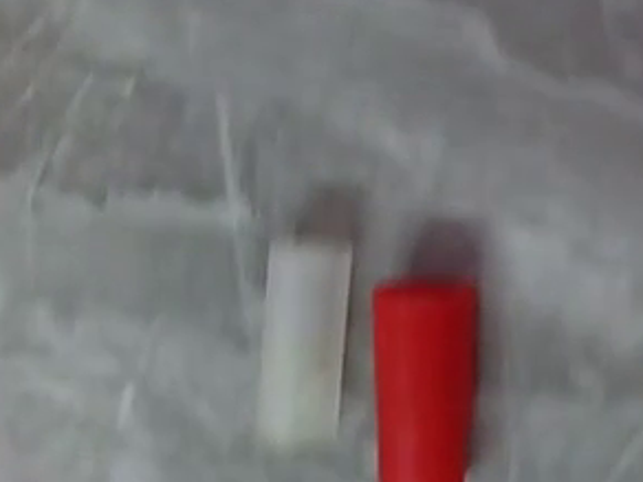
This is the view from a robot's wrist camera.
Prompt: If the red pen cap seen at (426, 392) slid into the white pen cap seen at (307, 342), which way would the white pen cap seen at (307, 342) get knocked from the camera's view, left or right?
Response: Left

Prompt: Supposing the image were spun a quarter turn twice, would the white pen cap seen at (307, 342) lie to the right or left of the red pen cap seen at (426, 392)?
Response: Right

